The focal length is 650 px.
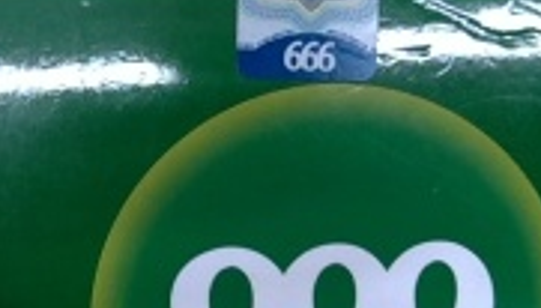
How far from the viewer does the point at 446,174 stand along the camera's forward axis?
7.2 cm

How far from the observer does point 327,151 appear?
2.77 inches

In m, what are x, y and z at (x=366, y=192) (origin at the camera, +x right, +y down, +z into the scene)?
(0.010, 0.004, 0.071)

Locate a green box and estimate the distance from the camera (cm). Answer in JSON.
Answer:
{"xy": [324, 279], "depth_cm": 7.2}

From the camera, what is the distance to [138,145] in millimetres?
68

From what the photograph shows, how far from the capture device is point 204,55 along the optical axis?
2.67 inches

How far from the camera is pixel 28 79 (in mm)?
66

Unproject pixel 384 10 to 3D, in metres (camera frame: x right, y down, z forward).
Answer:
(0.012, -0.015, 0.069)

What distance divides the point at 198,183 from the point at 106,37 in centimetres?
1.8

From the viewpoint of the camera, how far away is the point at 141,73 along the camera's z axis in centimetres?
6.7

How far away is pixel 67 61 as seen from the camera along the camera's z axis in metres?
0.07

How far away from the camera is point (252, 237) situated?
0.07m

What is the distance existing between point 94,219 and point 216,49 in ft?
0.07

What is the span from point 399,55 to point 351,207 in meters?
0.02

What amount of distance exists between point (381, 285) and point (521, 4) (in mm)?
34
